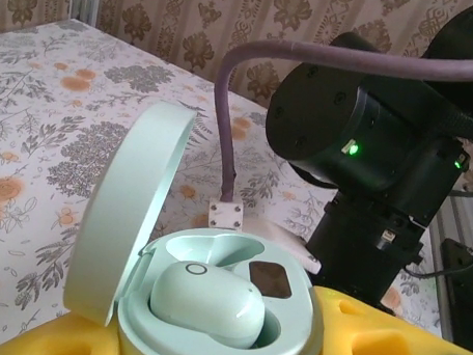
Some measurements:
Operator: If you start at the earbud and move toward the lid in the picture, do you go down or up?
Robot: up
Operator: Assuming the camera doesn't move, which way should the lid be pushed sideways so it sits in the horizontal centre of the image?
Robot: right
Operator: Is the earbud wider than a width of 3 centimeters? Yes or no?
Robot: No
